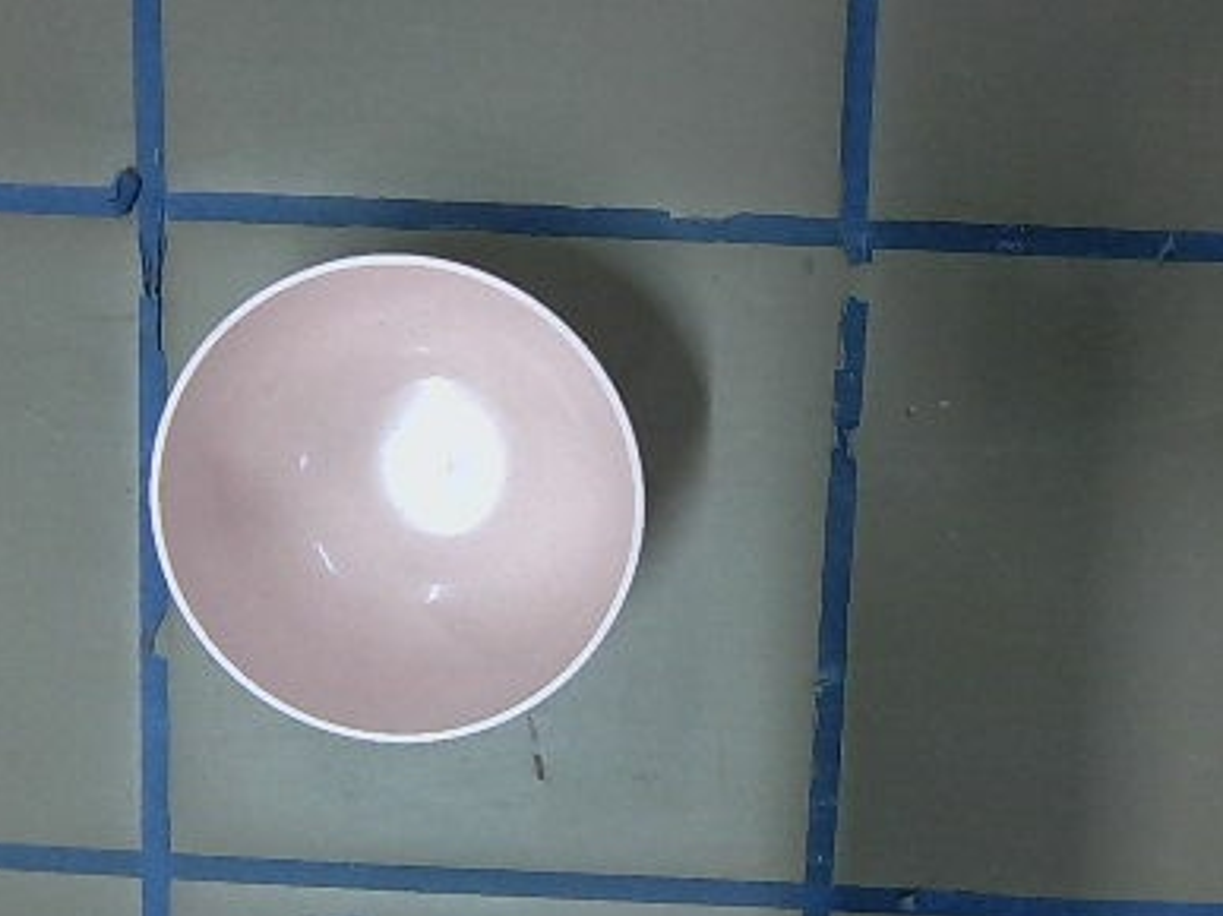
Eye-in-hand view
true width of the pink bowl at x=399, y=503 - 6.0 in
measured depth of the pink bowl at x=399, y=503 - 20.0 in
